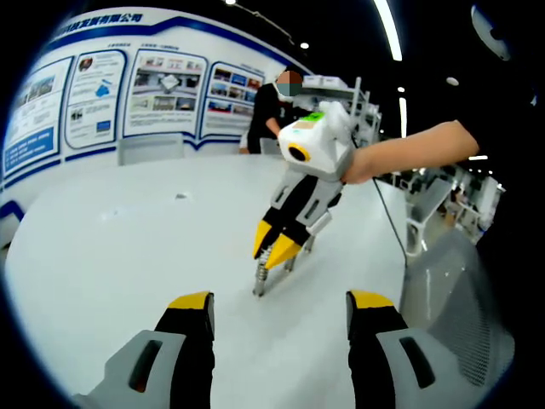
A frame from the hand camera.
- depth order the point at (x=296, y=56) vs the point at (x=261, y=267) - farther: the point at (x=296, y=56)
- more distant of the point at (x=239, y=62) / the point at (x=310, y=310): the point at (x=239, y=62)
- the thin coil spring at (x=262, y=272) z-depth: 9 inches
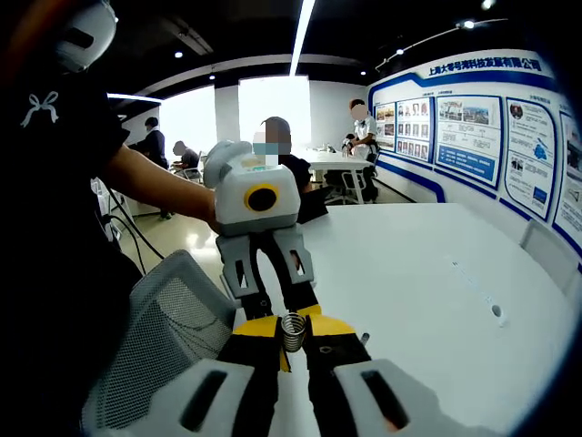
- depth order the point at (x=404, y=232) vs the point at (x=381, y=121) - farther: the point at (x=381, y=121)
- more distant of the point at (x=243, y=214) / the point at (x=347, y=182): the point at (x=347, y=182)
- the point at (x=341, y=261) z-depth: 19 inches
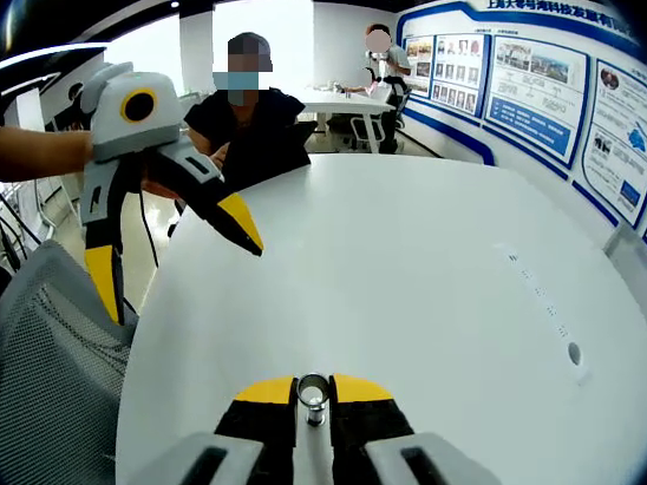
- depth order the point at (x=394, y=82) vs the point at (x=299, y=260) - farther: the point at (x=394, y=82)
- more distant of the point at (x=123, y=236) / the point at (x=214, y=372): the point at (x=123, y=236)
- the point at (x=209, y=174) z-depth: 7 inches
